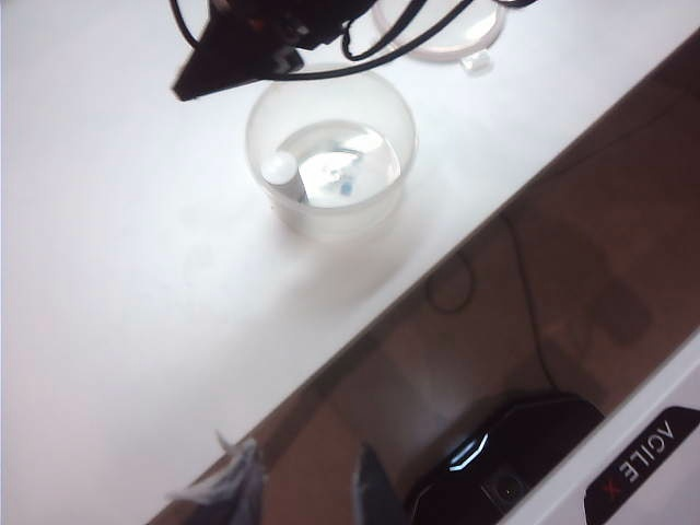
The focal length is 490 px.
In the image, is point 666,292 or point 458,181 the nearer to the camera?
point 458,181

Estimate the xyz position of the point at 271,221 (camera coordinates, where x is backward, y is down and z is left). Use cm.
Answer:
(-49.0, -4.2, 8.6)

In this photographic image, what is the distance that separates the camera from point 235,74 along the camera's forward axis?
0.32m

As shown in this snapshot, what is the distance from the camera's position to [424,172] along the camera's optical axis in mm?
510

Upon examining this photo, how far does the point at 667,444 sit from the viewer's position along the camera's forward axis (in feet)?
1.37

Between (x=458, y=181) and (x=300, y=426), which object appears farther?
(x=300, y=426)

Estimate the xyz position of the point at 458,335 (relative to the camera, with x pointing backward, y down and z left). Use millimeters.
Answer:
(-1183, 170, -237)

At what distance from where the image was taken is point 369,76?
46.8cm

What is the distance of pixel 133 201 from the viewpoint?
49.6 cm

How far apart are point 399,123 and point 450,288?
2.586 ft

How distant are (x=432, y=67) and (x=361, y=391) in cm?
77.6

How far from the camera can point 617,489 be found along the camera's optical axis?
40.7cm

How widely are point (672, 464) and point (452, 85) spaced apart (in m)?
0.42

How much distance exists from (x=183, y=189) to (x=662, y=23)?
1.893 ft

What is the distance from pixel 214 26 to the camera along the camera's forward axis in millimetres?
294

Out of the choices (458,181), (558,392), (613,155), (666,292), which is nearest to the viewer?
(458,181)

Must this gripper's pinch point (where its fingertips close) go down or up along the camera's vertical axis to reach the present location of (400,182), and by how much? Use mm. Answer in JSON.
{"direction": "up", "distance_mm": 113}

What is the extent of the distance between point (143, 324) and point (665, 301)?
1214mm

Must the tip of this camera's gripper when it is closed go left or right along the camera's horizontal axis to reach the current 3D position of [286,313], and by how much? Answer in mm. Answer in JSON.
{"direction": "left", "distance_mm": 58}

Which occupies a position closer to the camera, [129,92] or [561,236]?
[129,92]

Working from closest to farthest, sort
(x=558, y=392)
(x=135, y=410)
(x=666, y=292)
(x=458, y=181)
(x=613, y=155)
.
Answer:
(x=135, y=410) < (x=458, y=181) < (x=558, y=392) < (x=666, y=292) < (x=613, y=155)

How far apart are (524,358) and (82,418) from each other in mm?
973

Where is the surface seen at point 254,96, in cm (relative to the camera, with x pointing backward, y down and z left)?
(-54.1, -18.2, 11.4)

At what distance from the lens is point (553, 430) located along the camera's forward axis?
97.9 centimetres

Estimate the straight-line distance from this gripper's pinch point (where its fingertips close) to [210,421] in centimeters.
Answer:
36.2

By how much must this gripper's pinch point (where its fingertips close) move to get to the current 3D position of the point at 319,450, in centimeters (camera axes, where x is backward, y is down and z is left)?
(-99.9, 37.2, 7.7)

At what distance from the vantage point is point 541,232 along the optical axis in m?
1.27
